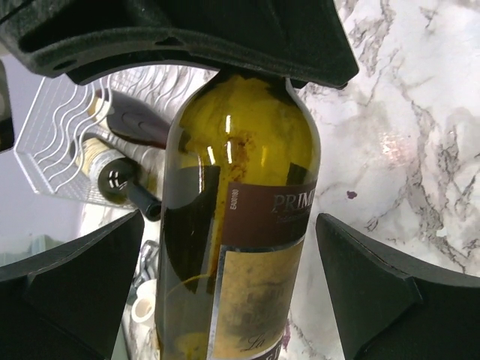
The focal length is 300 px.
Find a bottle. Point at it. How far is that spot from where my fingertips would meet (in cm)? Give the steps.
Where the fingertips would meet: at (229, 221), depth: about 14.9 cm
Bottle: at (242, 161), depth: about 11.3 cm
Forward = object depth - fingertip depth = 11.3 - 14.9 = -3.6 cm
Right of the fingertips: about 0.7 cm
Down from the fingertips: about -2.7 cm
Distance = sqrt(forward^2 + right^2 + down^2) = sqrt((-3.6)^2 + 0.7^2 + (-2.7)^2) = 4.6 cm
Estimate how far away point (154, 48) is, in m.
0.100
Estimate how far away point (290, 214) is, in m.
0.122
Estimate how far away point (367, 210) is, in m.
0.260
